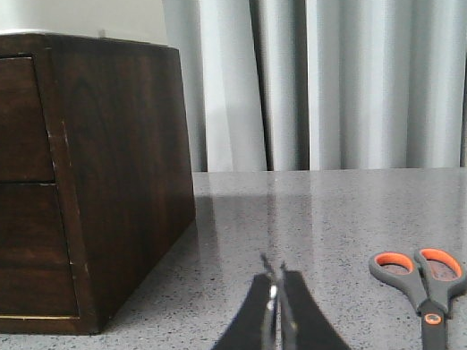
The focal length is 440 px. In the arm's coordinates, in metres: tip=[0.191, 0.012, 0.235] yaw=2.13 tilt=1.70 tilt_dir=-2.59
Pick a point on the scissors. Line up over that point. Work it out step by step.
Scissors: pixel (426, 315)
Going straight down, the gripper lands: below the picture
Gap right in the picture ~ 0.097 m
Gap up in the picture ~ 0.173 m
Picture right, in the arm's axes = (cos(yaw), sin(yaw)) = (cos(2.13), sin(2.13)) = (-0.531, 0.848)
Picture up, in the arm's axes = (-sin(yaw), cos(yaw)) = (-0.848, -0.531)
Move = gap right * picture right + gap up * picture up = 0.097 * (-0.531, 0.848) + 0.173 * (-0.848, -0.531) = (-0.198, -0.010) m
Goal = tip + move = (0.191, 0.012) + (-0.198, -0.010) = (-0.007, 0.002) m
Length of the move = sqrt((-0.198)**2 + (-0.010)**2) = 0.198 m
Already lined up (within 0.02 m)? 0.198 >= 0.02, so no
